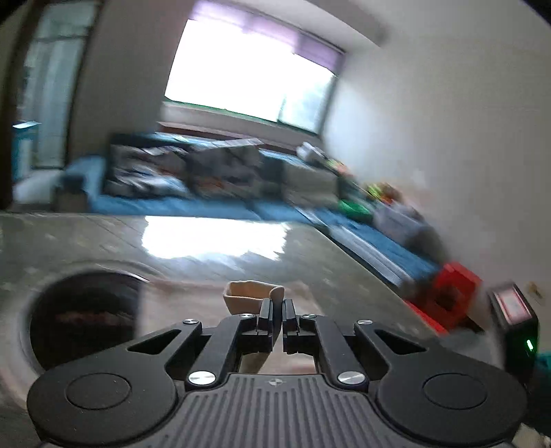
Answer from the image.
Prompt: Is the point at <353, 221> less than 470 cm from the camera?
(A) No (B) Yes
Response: (B) Yes

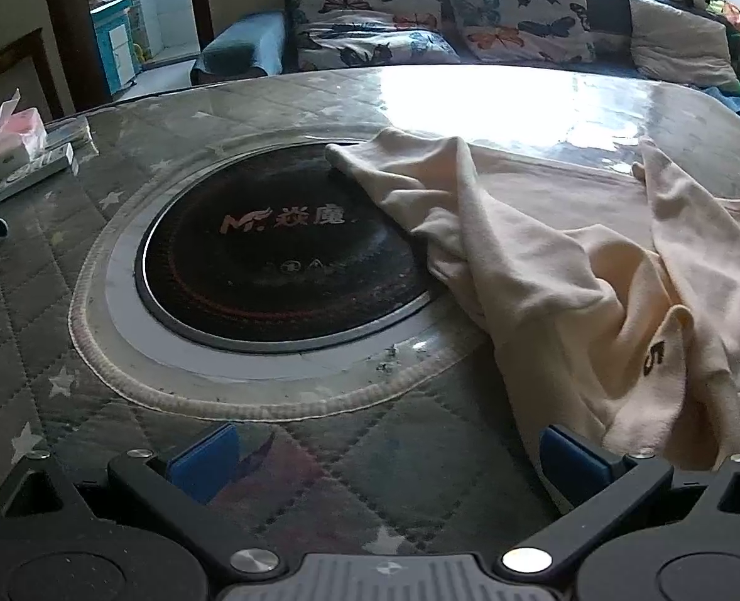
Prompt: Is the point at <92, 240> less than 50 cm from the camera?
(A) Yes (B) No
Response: (A) Yes

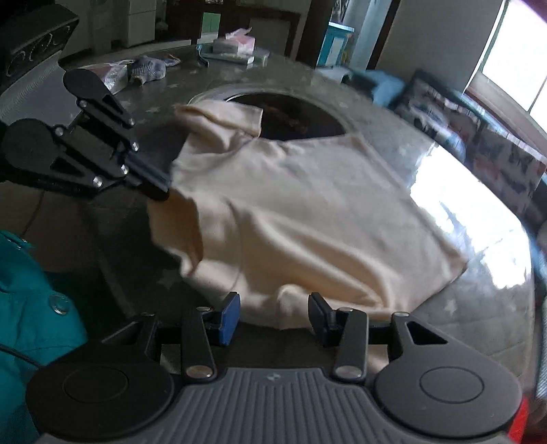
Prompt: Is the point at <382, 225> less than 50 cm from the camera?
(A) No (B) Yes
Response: (B) Yes

